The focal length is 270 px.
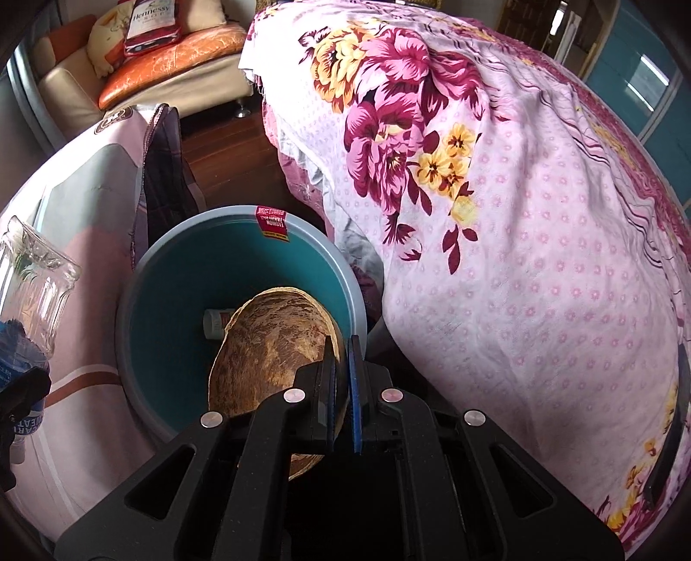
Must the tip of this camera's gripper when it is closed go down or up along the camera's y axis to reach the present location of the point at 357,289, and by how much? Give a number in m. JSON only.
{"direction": "up", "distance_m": 0.027}

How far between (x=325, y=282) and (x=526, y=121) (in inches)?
8.94

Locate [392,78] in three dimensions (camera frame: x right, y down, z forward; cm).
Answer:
(4.4, -17.3, 17.9)

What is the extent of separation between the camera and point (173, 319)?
10.46 inches

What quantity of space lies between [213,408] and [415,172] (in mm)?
207

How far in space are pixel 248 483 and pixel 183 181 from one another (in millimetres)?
609

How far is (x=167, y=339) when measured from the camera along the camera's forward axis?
25.4cm

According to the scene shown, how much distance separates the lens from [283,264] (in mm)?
299

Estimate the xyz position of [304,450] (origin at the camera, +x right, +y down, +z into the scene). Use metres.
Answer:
(-0.011, 0.051, 0.066)

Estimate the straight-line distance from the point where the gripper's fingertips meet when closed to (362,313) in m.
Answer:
0.079

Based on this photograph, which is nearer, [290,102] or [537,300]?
[537,300]

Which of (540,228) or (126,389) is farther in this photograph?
(126,389)

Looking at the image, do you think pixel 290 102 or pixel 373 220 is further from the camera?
pixel 290 102

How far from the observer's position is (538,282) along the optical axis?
118 mm

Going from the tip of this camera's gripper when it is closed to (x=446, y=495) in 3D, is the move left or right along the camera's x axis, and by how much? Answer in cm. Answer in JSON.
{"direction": "right", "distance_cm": 2.1}

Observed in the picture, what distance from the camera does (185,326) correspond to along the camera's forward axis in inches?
11.49

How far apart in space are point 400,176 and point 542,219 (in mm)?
120

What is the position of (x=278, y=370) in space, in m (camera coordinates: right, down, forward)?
(-0.039, 0.057, 0.156)

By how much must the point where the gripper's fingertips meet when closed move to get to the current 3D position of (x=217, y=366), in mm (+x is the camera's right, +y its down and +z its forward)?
(-79, 20, 19)

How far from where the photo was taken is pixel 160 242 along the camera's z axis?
219mm

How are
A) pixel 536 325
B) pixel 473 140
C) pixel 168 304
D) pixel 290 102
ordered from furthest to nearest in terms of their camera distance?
pixel 290 102 > pixel 168 304 > pixel 473 140 > pixel 536 325

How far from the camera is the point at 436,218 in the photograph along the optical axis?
173mm

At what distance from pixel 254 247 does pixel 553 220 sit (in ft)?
0.899

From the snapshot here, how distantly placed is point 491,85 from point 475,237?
0.151 meters

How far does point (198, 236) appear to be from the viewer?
24.2 centimetres

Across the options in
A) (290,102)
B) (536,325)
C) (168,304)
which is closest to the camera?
(536,325)

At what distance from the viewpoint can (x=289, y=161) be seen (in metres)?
0.485
